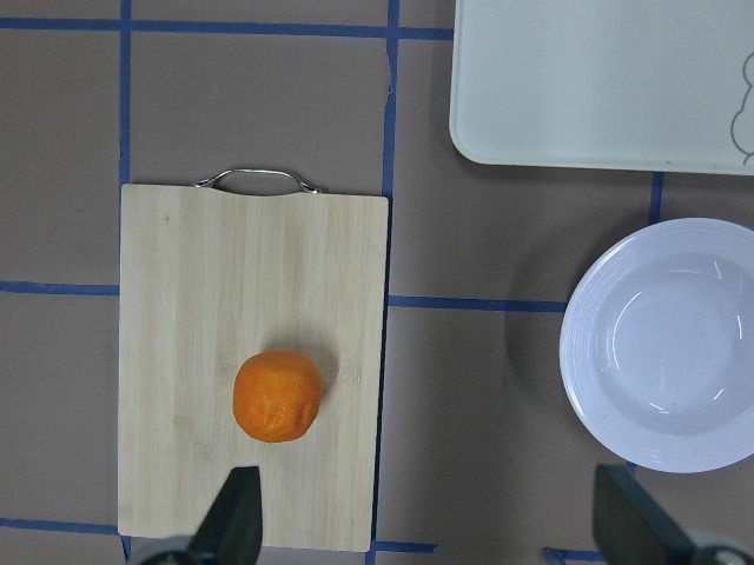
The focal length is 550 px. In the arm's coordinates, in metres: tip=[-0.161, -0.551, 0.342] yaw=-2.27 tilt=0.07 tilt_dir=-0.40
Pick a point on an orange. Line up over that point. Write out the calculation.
Orange: pixel (278, 383)
Where the gripper would land: (404, 329)
Offset right in the image: about -0.101 m
Offset up in the image: about -0.030 m
Image right, in the arm's axes = (cos(yaw), sin(yaw)) = (cos(-2.27), sin(-2.27)) = (-0.644, -0.765)
Image up, in the arm's axes = (-sin(yaw), cos(yaw)) = (0.765, -0.644)
Move = offset right * image right + offset up * image up = -0.101 * (-0.644, -0.765) + (-0.030) * (0.765, -0.644) = (0.042, 0.097) m
Target = tip + move = (-0.161, -0.551) + (0.042, 0.097) = (-0.119, -0.454) m
Length of the move = sqrt(0.042^2 + 0.097^2) = 0.106 m
Lined up to begin with (within 0.02 m)? 0.106 >= 0.02, so no
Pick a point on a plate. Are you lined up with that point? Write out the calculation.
Plate: pixel (657, 330)
Where the gripper would land: (404, 329)
Offset right in the image: about 0.229 m
Offset up in the image: about -0.005 m
Image right, in the arm's axes = (cos(yaw), sin(yaw)) = (cos(-2.27), sin(-2.27)) = (-0.644, -0.765)
Image up, in the arm's axes = (-sin(yaw), cos(yaw)) = (0.765, -0.644)
Move = offset right * image right + offset up * image up = 0.229 * (-0.644, -0.765) + (-0.005) * (0.765, -0.644) = (-0.151, -0.172) m
Target = tip + move = (-0.161, -0.551) + (-0.151, -0.172) = (-0.312, -0.723) m
Length of the move = sqrt((-0.151)^2 + (-0.172)^2) = 0.229 m
Lined up (within 0.02 m)? 0.229 >= 0.02, so no
